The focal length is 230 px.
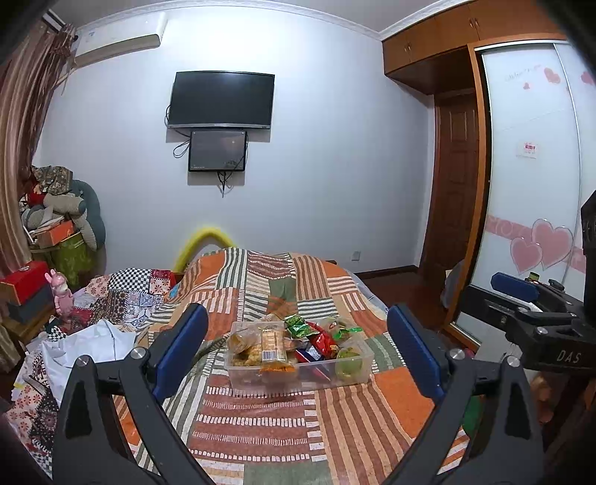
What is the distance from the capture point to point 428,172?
2067 millimetres

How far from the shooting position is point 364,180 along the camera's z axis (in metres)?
1.874

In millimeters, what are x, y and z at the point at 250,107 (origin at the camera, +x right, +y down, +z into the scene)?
(-327, -911, 1352)

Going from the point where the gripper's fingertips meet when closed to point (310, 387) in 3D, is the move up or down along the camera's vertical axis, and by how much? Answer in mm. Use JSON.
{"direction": "down", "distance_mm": 218}

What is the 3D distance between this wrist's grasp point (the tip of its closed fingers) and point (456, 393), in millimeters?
98

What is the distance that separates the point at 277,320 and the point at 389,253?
185.7cm

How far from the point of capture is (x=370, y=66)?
1.574 m

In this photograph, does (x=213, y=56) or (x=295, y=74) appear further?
(x=295, y=74)

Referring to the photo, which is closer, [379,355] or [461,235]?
[379,355]

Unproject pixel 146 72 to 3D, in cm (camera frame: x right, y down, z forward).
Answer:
(-112.1, -123.5, 104.8)

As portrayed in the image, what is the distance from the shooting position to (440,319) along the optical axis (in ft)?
4.774

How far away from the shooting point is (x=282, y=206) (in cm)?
170.2

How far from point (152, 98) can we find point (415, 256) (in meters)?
2.911

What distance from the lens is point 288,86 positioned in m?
1.442

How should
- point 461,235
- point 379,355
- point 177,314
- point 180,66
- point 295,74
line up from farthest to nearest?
point 461,235
point 295,74
point 180,66
point 177,314
point 379,355

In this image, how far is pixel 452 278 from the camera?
1.575 meters

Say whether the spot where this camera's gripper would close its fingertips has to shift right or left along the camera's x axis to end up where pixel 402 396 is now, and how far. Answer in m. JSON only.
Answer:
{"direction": "right", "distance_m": 0.184}

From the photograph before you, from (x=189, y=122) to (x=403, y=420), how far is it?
1.709 metres

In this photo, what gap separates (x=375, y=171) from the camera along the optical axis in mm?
1885

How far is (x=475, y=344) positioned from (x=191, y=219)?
2086mm

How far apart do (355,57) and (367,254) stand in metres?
1.861

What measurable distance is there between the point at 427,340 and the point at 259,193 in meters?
1.619

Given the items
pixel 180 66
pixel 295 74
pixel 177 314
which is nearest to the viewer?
pixel 177 314

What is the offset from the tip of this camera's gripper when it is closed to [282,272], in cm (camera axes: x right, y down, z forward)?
(-6.0, 8.5, 74.0)

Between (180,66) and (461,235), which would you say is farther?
(461,235)

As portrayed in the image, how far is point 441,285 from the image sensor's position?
1945mm

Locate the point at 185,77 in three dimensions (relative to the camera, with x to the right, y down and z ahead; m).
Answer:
(-0.771, -1.118, 1.122)
